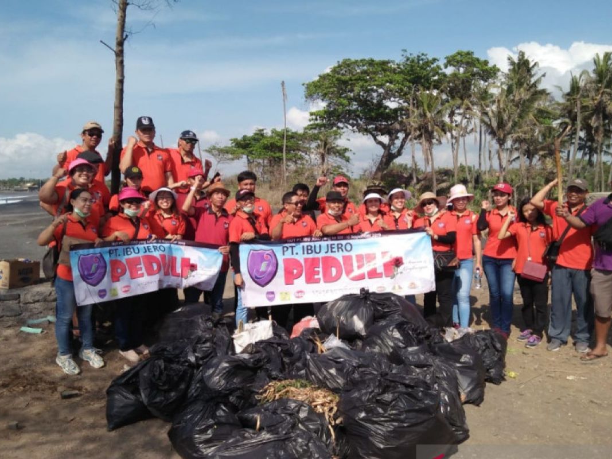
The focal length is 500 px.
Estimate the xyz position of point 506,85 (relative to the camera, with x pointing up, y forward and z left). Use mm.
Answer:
(10390, 35671, -14461)

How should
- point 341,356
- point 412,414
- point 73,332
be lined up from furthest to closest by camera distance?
point 73,332
point 341,356
point 412,414

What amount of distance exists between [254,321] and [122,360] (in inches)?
62.1

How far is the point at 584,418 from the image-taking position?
4.02 meters

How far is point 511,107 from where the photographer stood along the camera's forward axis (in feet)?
109

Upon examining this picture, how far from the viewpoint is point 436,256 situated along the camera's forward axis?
5.76 m

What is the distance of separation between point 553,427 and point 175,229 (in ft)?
13.5

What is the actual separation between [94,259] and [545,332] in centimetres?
540

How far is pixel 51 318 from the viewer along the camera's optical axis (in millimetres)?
6124

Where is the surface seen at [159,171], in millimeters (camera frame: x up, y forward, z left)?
(716, 6147, 1807)

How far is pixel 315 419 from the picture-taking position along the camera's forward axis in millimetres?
3164

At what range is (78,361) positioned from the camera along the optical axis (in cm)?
507

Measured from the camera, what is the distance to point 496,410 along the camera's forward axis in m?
4.16

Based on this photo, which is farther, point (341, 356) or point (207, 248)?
point (207, 248)

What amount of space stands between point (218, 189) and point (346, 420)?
10.2 feet

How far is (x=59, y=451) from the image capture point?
11.4ft

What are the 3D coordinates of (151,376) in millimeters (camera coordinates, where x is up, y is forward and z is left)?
(-1131, 3855, 1190)

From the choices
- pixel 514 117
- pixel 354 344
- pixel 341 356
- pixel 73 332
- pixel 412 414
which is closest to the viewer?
pixel 412 414

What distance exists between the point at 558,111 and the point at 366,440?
1654 inches

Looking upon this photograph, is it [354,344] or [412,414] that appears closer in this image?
[412,414]

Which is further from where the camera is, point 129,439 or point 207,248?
point 207,248

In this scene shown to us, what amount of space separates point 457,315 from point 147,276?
3.74 meters

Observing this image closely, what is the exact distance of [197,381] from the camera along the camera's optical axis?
12.7 feet
